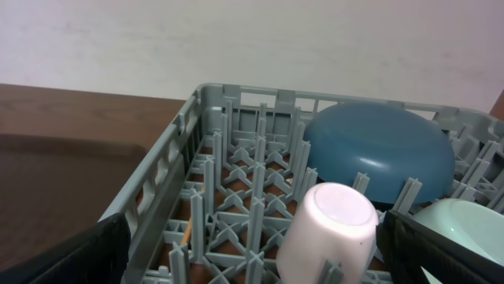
Operator: which way to nudge the arm for the blue bowl at pixel (378, 154), left or right
Return JSON.
Robot: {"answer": "right"}
Operator: Does the end effector need a leftward or rightward shift to align with the pink cup? Return JSON.
Robot: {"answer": "right"}
Operator: How far off are the gripper fingertips from the mint bowl at pixel (461, 225) (cm)? Round it. Return JSON.
Robot: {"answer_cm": 19}
Operator: How much lateral travel brings the tool tip in line with the grey rack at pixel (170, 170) (cm)? Round it. Return JSON. Count right as positive.
Robot: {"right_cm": -9}
